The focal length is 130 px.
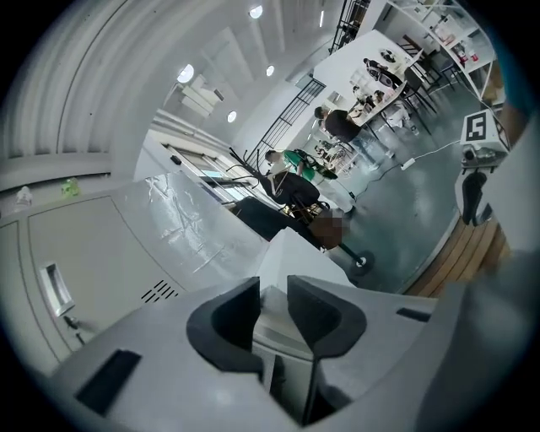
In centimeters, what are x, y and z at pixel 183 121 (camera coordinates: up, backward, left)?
(280.0, -291.3, 265.6)

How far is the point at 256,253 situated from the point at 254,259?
44mm

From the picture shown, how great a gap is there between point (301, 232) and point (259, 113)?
20.172ft

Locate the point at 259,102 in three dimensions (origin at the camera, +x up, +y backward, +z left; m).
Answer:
(5.243, -4.844, 0.539)

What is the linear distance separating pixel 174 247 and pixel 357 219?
2.083 metres

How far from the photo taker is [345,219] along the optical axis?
1.950 meters

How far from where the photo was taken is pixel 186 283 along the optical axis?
0.249 metres

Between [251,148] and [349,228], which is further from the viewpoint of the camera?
[251,148]

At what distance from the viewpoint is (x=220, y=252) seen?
41.3cm

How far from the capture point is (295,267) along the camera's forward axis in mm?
402

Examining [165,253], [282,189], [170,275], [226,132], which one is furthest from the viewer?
[226,132]

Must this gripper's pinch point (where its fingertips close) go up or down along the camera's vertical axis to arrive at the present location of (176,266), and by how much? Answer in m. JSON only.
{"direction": "down", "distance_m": 0.080}

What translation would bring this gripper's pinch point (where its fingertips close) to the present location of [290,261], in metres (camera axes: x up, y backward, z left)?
(-0.110, -0.301, -0.059)

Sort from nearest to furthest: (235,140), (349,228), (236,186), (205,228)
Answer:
(205,228) < (349,228) < (236,186) < (235,140)

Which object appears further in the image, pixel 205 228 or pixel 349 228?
pixel 349 228

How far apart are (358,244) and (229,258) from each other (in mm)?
1565

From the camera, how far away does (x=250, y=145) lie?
5.551 m

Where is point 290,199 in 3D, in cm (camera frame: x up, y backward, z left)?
(12.1, -106.7, -16.8)

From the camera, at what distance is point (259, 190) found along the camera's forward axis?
4.507 m

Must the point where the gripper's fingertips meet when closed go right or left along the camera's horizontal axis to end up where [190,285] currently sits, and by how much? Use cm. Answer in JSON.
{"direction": "left", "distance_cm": 20.2}

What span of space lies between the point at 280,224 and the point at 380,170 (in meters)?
2.297

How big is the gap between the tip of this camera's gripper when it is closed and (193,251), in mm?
337

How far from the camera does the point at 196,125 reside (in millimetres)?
3561

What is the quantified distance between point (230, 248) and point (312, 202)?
2.604 ft

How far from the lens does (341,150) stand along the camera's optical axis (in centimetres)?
310.8

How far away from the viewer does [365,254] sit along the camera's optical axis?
3.837 feet

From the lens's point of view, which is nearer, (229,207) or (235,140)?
(229,207)
